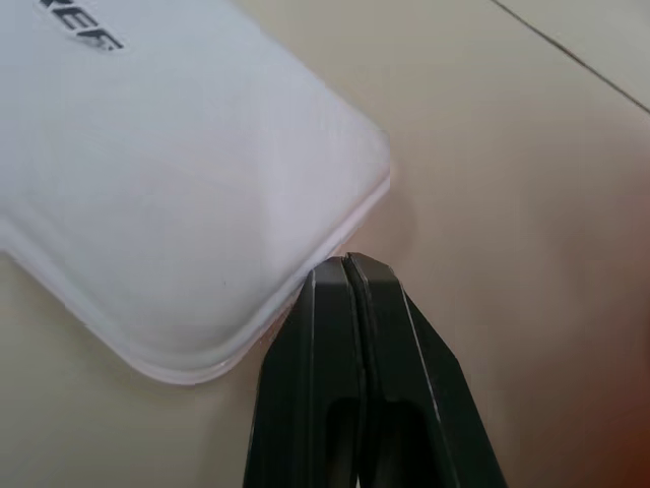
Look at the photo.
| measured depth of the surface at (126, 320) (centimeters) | 7.6 |
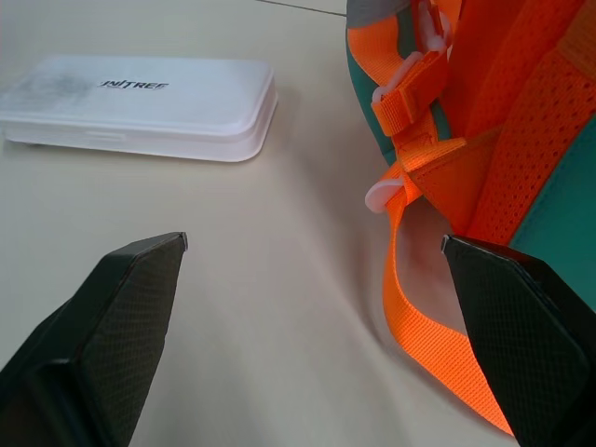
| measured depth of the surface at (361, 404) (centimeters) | 14.3 |
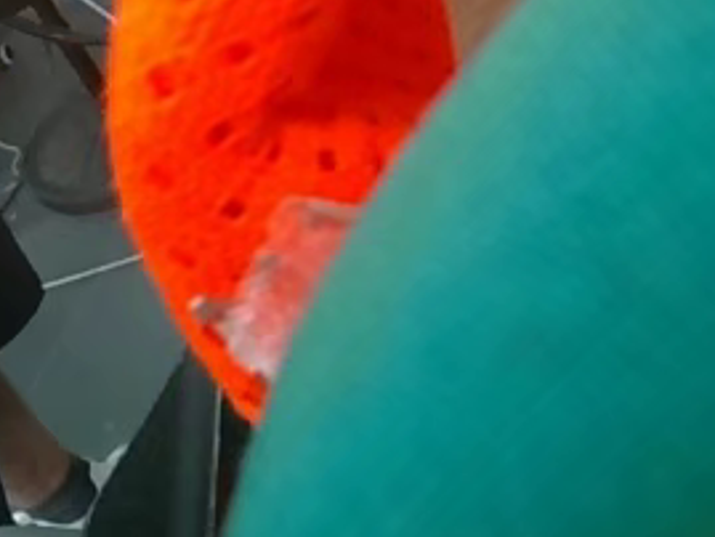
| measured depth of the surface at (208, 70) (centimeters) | 6.4 |
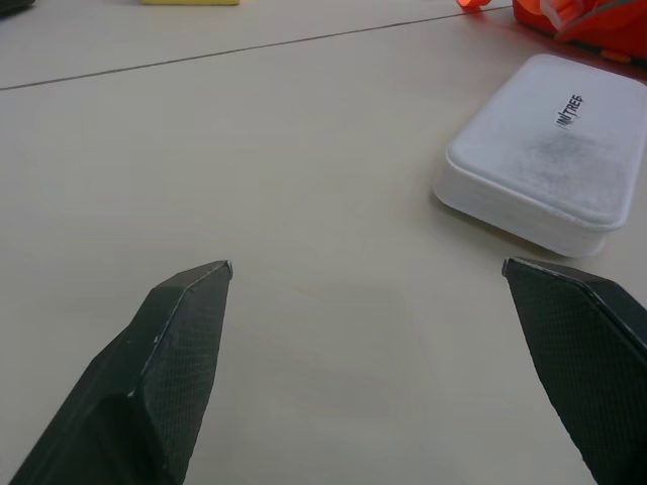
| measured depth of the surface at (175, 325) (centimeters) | 6.6 |
